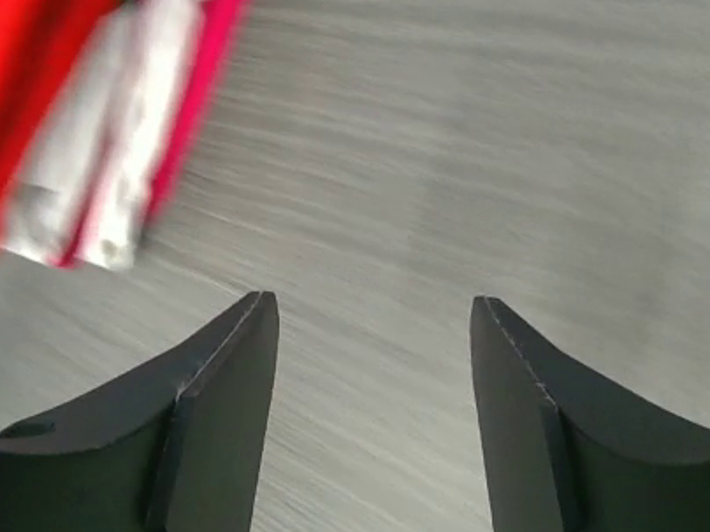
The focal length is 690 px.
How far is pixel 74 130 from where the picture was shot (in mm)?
364

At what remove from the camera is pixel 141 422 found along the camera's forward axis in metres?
0.08

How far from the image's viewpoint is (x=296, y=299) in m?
0.35

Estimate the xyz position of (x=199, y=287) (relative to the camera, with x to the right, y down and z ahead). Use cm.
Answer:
(-8.7, 1.2, 39.0)

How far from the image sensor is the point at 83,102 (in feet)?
1.19

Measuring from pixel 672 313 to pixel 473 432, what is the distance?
0.09 metres

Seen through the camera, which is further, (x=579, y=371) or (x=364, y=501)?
(x=364, y=501)

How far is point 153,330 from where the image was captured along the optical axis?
0.41m

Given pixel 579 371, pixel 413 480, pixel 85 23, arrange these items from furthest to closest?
pixel 85 23
pixel 413 480
pixel 579 371

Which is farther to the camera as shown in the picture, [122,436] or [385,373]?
[385,373]

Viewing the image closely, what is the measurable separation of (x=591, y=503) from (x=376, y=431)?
25.7 cm

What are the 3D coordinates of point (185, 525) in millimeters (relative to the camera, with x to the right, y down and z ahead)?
(-21, 32, 87)

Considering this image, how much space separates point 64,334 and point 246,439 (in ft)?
1.24

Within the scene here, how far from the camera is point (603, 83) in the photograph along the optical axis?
0.879 ft

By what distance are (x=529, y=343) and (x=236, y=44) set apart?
32.3 centimetres

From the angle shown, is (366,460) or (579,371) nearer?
(579,371)

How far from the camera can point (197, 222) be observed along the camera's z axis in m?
0.40

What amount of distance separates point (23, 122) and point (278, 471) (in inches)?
8.31

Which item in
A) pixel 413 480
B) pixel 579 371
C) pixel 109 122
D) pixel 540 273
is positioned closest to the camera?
pixel 579 371

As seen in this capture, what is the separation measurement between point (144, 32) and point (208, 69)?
0.132 feet

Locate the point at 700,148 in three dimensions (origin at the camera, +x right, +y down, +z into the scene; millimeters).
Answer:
(127, -43, 246)

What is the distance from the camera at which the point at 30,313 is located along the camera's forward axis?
1.588ft

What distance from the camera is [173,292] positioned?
402 mm
